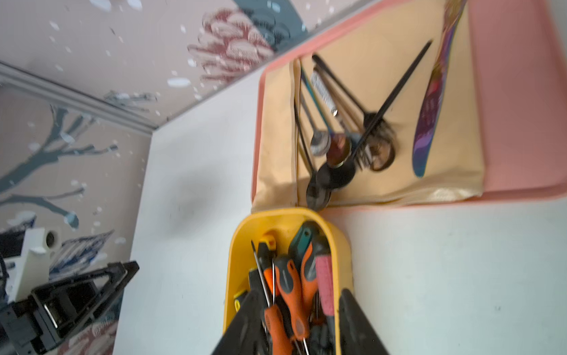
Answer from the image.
Question: Could you estimate how far the point at <564, 79> is from the camera (cm)? No need to be exact. Number only.
Answer: 18

Question: Estimate the true distance between the point at <541, 212> and the point at <498, 72>. Measure in cm. No need to be exact. Number only.
Answer: 13

Question: How far from the camera would you say the point at <564, 67> is (cm)? No need to be exact. Number only.
Answer: 18

Question: Report the depth value at the point at <207, 333>. Measure in cm. No need to be exact. Number only.
Answer: 41

Question: Checking: how far is the point at <564, 67> from the point at <564, 79> (cm)? No need to be exact. Number only.
Answer: 1

Question: Report the depth value at the point at <541, 212>. Measure in cm. No need to be exact. Number only.
Answer: 18

Question: How far is the point at <421, 98> from me, looking through this camera (cm)? No need to be exact. Number only.
Answer: 25

Question: Which is the more distant of the point at <498, 72> and the point at <90, 233>?
Answer: point at <90, 233>

